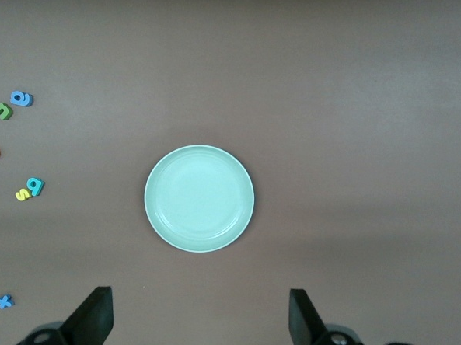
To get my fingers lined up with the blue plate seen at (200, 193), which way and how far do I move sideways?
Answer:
left: 2.9 centimeters
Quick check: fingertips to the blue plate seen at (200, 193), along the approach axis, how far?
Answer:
40.1 centimeters
